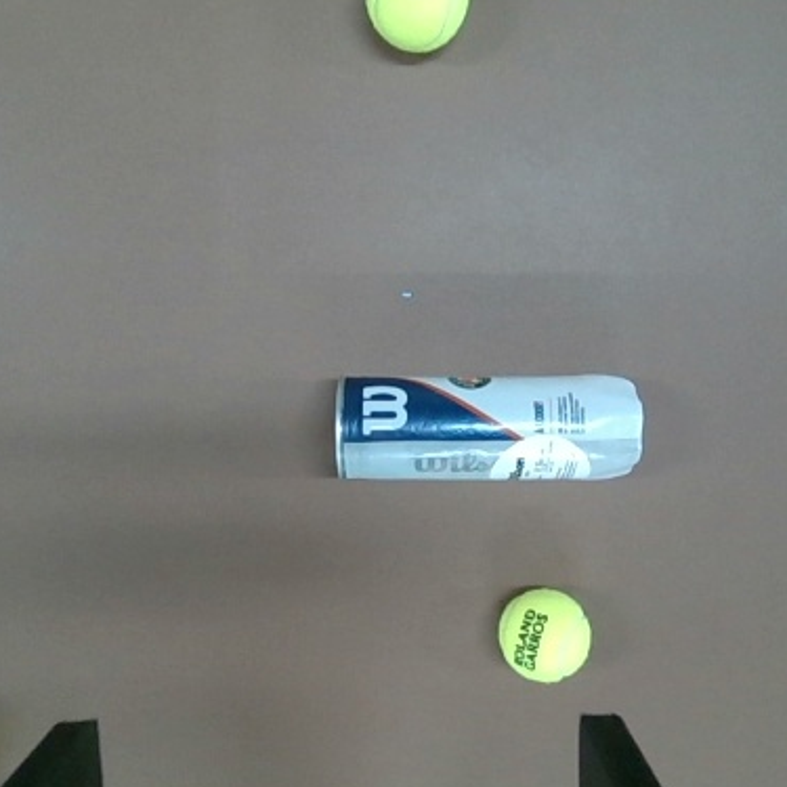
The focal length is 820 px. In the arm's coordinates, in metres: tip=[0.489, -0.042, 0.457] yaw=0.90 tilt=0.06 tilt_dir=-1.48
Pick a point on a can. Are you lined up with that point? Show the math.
Can: pixel (401, 429)
Spot straight below the gripper: (398, 430)
Offset right in the picture ≈ 0.002 m
Offset up in the picture ≈ 0.000 m
Picture right, in the arm's axes = (cos(yaw), sin(yaw)) = (cos(0.90), sin(0.90)) = (0.622, 0.783)
Picture up, in the arm's axes = (-sin(yaw), cos(yaw)) = (-0.783, 0.622)
Move = offset right × picture right + offset up × picture up = 0.002 × (0.622, 0.783) + 0.000 × (-0.783, 0.622) = (0.001, 0.002) m
Target = tip + move = (0.489, -0.042) + (0.001, 0.002) = (0.490, -0.040) m
Distance to move = √(0.001² + 0.002²) = 0.002 m
Lined up (within 0.02 m)? 0.002 < 0.02, so yes
